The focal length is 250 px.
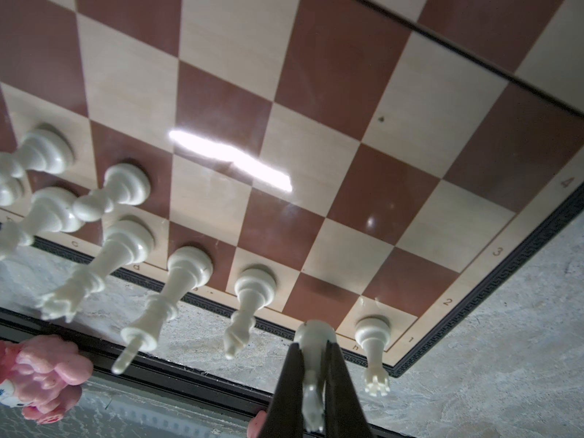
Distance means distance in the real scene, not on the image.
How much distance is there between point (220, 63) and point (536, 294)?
174 mm

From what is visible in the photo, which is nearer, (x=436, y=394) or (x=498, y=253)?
(x=498, y=253)

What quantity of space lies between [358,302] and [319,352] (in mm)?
36

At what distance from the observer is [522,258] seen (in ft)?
0.297

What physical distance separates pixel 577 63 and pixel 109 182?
151 mm

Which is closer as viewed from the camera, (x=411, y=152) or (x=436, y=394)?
(x=411, y=152)

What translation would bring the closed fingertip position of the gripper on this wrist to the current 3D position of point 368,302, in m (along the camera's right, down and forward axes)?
(0.030, -0.012, 0.023)

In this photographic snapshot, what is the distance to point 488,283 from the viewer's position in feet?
0.325

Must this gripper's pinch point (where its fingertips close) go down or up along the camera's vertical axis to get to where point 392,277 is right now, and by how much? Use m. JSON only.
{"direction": "up", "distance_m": 0.025}

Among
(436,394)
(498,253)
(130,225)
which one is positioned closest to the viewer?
(498,253)

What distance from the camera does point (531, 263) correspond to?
0.357 ft

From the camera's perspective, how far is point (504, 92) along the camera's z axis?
66 millimetres

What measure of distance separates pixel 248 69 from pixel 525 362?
0.708 ft

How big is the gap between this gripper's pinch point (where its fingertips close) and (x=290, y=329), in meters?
0.047

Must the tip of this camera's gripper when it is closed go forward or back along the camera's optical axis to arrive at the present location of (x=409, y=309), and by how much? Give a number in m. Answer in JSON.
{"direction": "forward", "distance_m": 0.021}

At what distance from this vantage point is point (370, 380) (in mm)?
105

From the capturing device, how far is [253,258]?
0.116 m

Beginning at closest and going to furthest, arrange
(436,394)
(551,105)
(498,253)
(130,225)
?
(551,105)
(498,253)
(130,225)
(436,394)

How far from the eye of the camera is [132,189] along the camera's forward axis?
10.0 cm

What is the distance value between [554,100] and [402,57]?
4.5 cm

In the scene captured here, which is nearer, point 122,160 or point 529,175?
point 529,175

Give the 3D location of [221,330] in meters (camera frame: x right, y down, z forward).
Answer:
(-0.048, 0.073, 0.178)

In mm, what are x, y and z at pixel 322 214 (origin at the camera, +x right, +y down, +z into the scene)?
(13, -2, 98)

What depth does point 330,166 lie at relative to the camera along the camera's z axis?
0.087 meters

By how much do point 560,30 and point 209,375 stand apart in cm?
26.5

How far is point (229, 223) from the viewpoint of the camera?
109 mm

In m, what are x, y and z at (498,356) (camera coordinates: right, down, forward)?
(0.130, 0.081, 0.145)
